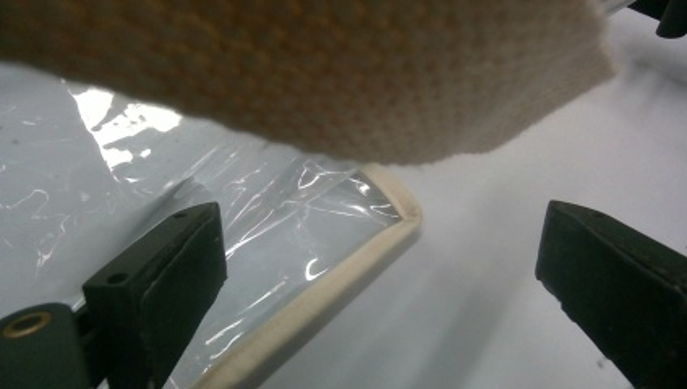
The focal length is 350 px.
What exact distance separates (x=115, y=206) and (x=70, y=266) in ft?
0.098

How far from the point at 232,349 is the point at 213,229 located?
51mm

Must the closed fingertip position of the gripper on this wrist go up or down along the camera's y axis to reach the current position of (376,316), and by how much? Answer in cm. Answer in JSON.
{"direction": "down", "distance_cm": 4.2}

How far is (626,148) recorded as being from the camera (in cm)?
25.9

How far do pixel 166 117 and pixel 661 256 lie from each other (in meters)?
0.205

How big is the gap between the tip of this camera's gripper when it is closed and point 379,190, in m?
0.062

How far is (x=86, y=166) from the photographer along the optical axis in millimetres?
162

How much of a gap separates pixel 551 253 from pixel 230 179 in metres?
0.137

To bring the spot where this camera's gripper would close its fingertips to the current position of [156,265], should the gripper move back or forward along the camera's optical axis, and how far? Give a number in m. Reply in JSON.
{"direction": "back", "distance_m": 0.048}

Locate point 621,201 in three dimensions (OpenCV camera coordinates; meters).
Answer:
(0.174, 0.004, 0.219)

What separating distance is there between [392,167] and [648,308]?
0.146 meters

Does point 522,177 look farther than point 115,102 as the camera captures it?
Yes

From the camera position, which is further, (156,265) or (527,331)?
(527,331)

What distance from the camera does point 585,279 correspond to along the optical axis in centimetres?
7.4

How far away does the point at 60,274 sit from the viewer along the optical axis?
13.1 cm

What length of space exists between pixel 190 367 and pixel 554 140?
0.259 m

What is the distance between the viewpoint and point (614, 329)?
68 mm

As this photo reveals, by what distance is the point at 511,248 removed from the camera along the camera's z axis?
17.9 centimetres

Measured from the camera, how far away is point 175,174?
0.553ft

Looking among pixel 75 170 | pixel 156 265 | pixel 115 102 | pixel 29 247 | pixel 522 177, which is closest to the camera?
pixel 156 265

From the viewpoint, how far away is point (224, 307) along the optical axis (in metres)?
0.131

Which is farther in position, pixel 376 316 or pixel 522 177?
pixel 522 177

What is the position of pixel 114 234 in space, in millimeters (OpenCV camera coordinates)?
(-95, 16, 144)

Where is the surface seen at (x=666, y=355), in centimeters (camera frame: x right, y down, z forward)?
(5.7, 2.8, 6.2)

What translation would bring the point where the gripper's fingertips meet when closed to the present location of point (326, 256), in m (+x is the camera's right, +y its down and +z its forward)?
(-0.017, 0.019, 0.038)

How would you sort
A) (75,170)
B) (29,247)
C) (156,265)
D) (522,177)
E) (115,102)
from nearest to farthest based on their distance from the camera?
(156,265), (29,247), (75,170), (115,102), (522,177)

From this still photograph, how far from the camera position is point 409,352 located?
5.38 inches
